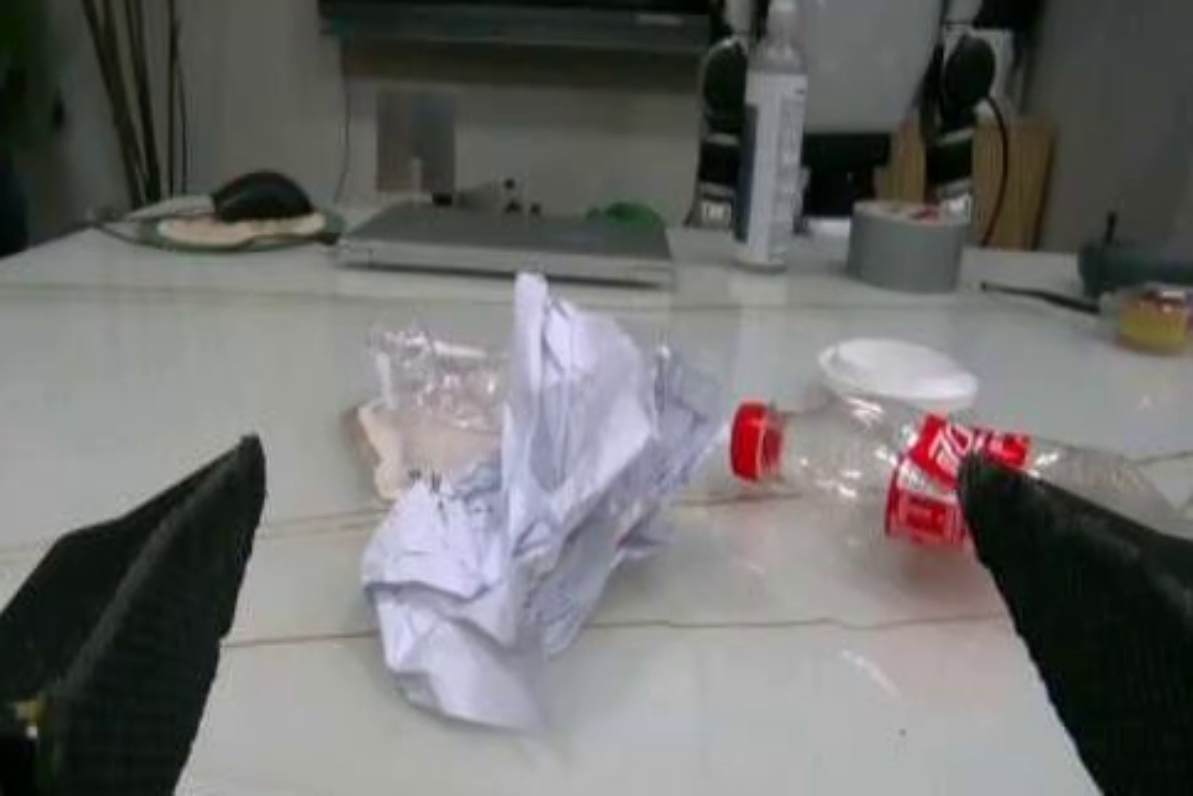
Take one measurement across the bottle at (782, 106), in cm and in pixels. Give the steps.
Physical size ≈ 5.4 cm
Opposite edges: (747, 103), (806, 108)
Size in pixels = √((806 − 747)² + (108 − 103)²) = 59 px
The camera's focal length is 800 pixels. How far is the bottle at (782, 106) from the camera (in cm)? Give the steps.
Depth = focal length × physical size ÷ size in pixels = 800 × 5.4 ÷ 59 = 73.2 cm
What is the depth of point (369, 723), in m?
0.283
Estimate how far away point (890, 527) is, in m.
0.343
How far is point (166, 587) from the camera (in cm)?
9.2
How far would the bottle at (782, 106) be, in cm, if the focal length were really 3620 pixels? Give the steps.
Depth = focal length × physical size ÷ size in pixels = 3620 × 5.4 ÷ 59 = 331.3 cm
